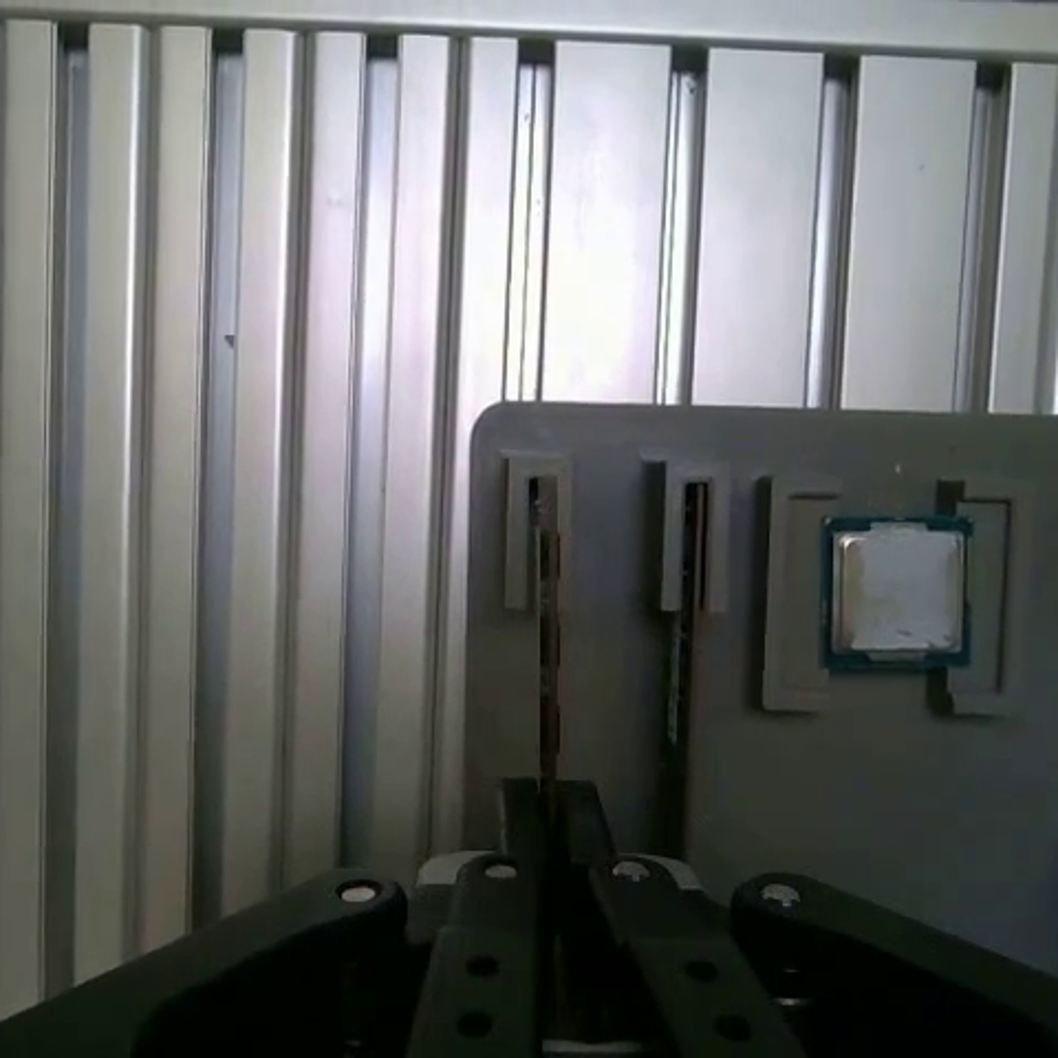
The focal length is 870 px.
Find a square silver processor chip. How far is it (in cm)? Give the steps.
Pixel: (895, 571)
Edge pixels: (896, 660), (899, 521)
Apparent size = sqrt((899 - 896)^2 + (660 - 521)^2) = 139 px
True size: about 3.4 cm
Depth = focal length * true size / apparent size = 870 * 3.4 / 139 = 21.3 cm
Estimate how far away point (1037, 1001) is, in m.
0.08
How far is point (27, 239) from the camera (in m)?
0.22
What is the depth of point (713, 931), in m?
0.10
